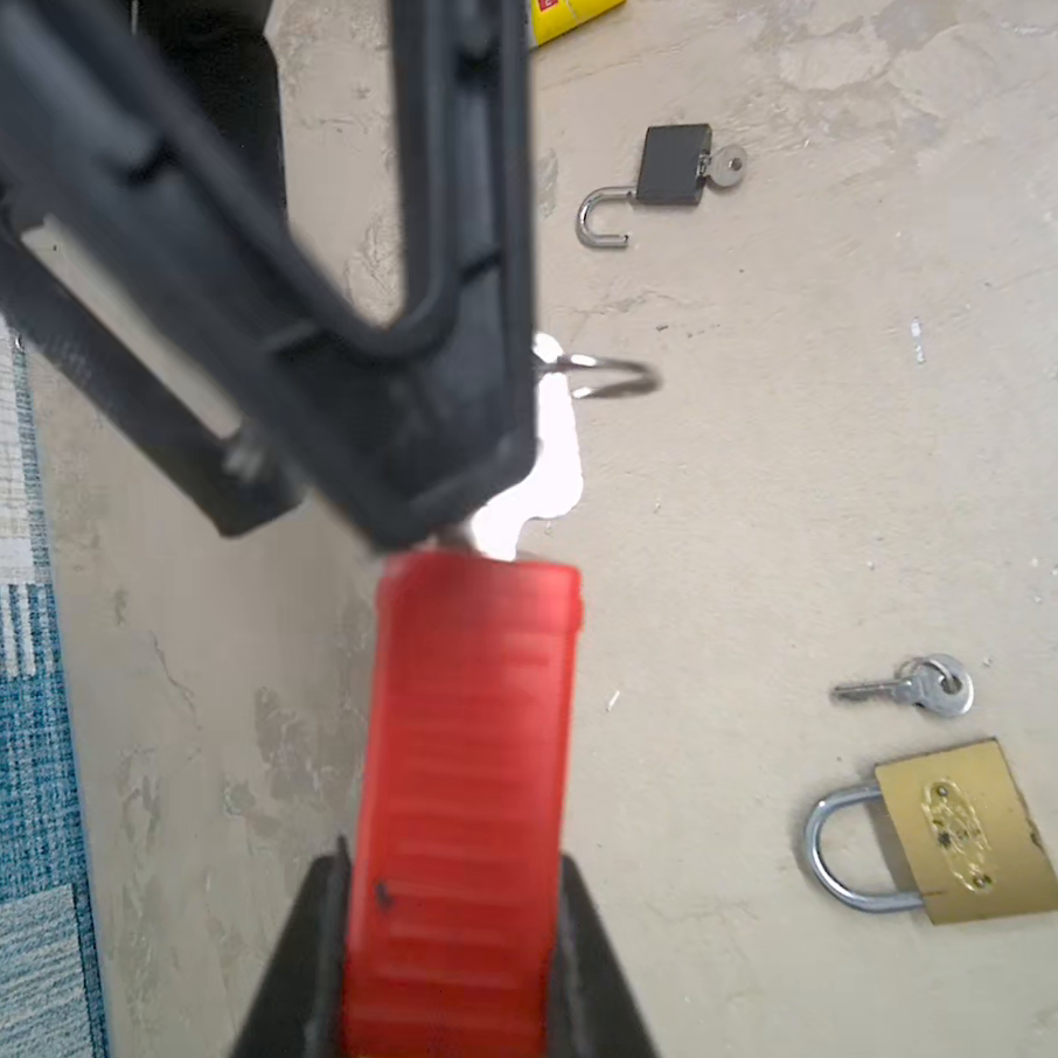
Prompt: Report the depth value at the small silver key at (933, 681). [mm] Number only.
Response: 277

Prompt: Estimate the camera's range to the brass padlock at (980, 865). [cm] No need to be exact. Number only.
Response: 25

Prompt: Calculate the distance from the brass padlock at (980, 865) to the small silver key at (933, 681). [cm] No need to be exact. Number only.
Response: 5

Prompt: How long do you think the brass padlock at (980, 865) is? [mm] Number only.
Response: 73

